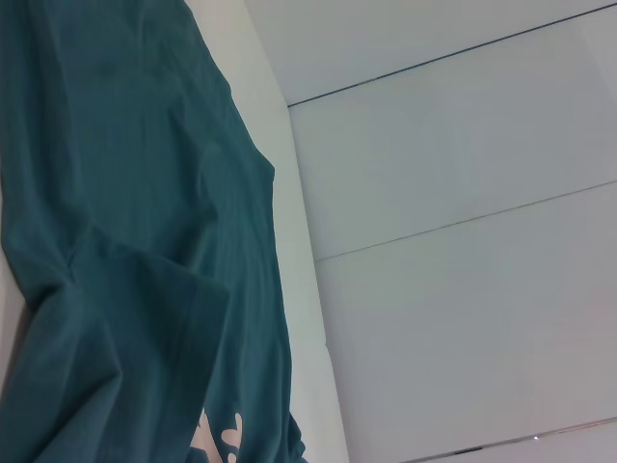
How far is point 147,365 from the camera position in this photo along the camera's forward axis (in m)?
0.304

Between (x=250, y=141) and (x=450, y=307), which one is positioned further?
(x=450, y=307)

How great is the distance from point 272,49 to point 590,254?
697 millimetres

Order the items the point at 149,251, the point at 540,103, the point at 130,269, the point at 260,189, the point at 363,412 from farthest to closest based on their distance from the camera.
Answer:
the point at 540,103 > the point at 363,412 > the point at 260,189 > the point at 149,251 > the point at 130,269

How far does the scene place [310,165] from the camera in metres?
1.223

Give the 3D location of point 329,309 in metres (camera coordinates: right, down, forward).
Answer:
(0.049, 0.133, 1.062)

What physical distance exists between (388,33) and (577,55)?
14.80 inches

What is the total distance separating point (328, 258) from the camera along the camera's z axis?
1.113 m

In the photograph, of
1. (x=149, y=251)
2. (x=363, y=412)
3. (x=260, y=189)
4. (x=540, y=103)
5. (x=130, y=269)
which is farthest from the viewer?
(x=540, y=103)

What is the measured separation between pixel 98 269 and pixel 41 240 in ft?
0.115

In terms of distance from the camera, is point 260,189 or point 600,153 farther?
point 600,153

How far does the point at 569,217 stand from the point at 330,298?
0.439 meters

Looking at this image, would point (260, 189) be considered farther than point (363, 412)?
No

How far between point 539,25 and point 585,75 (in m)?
0.146

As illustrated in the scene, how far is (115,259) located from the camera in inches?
11.78

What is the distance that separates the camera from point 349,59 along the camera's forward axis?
1.216 m

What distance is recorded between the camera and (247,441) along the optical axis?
435 millimetres

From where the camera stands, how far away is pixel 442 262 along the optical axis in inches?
41.30

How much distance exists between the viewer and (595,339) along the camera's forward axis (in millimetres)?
920

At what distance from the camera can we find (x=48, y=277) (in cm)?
25.2

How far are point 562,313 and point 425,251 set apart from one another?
0.805 ft

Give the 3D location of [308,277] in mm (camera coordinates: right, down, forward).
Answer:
(10, 71, 998)

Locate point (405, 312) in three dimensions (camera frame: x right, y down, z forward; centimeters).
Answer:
(17.9, 13.3, 102.4)
